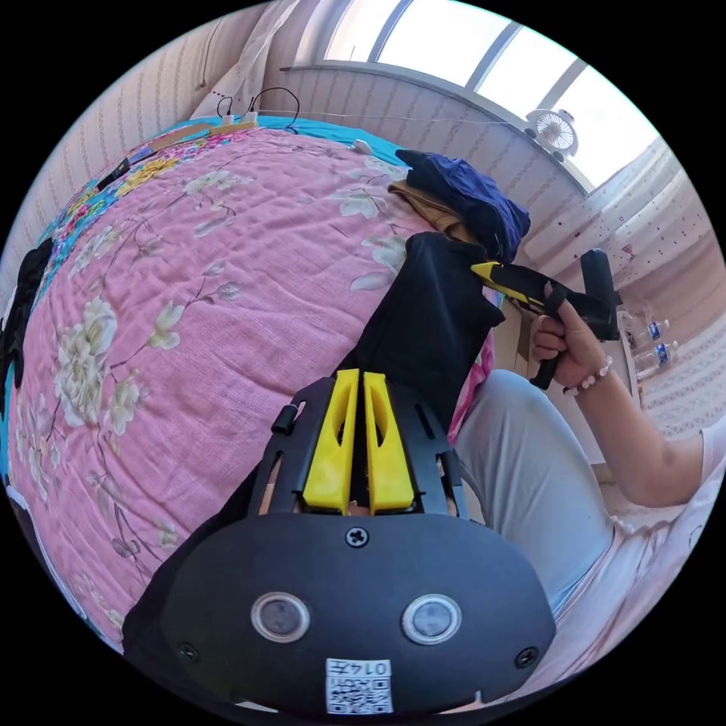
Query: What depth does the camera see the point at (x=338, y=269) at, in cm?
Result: 24.4 cm.
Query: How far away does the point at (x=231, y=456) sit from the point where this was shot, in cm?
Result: 15.7 cm.
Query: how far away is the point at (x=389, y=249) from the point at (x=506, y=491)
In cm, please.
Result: 38.0 cm.
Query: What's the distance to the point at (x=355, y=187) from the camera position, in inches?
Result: 12.6 in.
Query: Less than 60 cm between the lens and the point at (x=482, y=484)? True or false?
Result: True.
